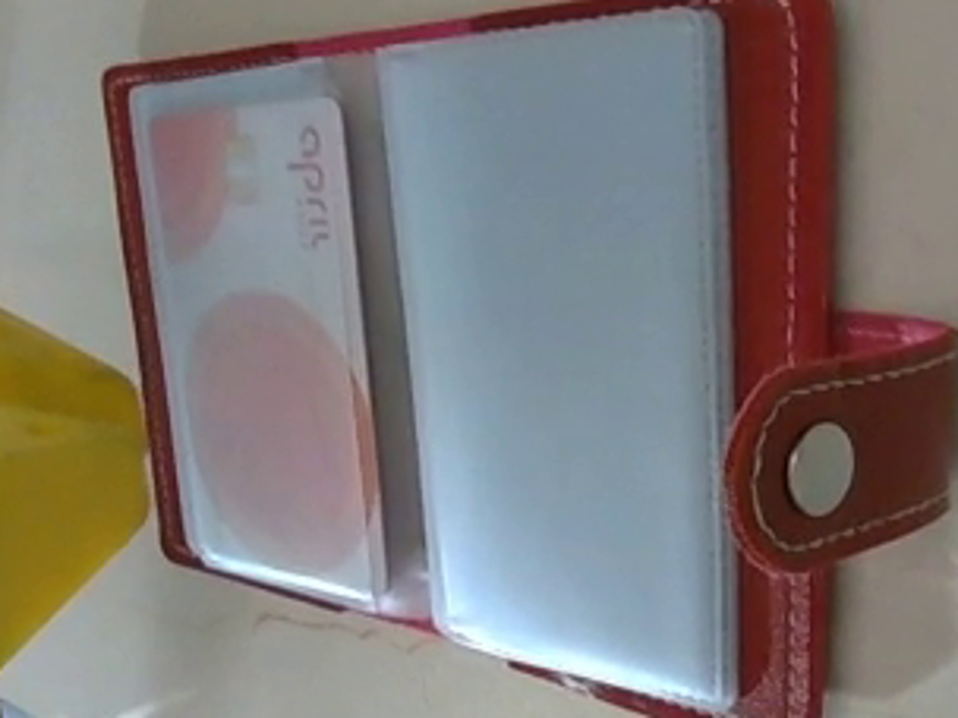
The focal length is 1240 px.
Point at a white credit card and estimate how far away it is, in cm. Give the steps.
Location: (244, 181)
Opposite edges: (236, 104), (294, 585)
Apparent size = √((294 - 236)² + (585 - 104)²) = 484 px
True size ≈ 8.9 cm
Depth = focal length × true size / apparent size = 1240 × 8.9 / 484 = 22.8 cm
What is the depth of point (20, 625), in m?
0.168
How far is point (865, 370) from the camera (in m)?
0.127
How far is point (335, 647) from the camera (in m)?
0.251
